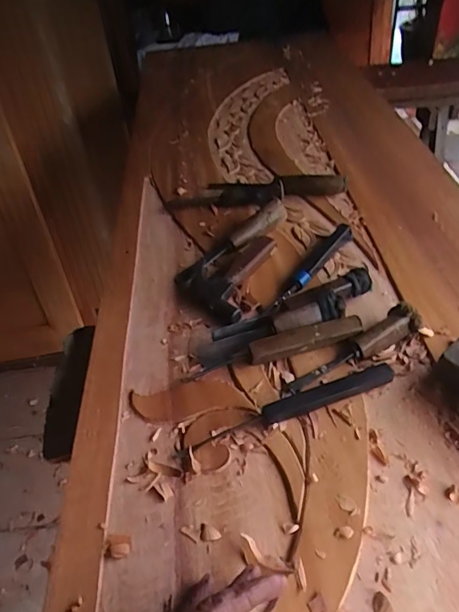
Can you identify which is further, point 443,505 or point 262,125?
point 262,125

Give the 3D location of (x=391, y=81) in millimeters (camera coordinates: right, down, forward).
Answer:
(414, -572, 1142)

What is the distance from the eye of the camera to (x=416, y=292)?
0.589m

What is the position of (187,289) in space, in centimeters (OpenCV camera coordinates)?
(-5.9, -2.4, 63.6)

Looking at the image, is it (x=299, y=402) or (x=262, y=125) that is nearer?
(x=299, y=402)

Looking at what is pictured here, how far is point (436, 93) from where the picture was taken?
1.117m

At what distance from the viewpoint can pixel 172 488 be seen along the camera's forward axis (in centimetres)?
43.7

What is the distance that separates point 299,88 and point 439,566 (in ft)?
3.410

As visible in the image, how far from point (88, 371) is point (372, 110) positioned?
0.886 metres

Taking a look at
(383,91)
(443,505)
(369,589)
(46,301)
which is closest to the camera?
(369,589)

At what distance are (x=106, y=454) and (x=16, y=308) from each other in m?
1.350

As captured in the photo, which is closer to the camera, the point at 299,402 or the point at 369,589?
the point at 369,589

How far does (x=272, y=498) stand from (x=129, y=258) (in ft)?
1.403

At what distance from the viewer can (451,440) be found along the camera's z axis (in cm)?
44.7

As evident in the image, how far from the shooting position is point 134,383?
0.525 meters

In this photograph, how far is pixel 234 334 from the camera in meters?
0.542

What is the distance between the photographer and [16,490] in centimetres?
137.1

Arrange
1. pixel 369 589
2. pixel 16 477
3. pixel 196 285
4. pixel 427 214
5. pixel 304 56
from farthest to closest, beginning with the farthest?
pixel 16 477 > pixel 304 56 > pixel 427 214 > pixel 196 285 > pixel 369 589

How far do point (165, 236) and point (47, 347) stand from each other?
3.950 ft

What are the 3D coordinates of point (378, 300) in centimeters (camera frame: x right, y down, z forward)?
(19.7, -0.7, 58.9)

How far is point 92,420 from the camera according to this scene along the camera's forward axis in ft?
1.607

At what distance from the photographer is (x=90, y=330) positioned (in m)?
0.610

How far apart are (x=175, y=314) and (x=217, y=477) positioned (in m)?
0.234
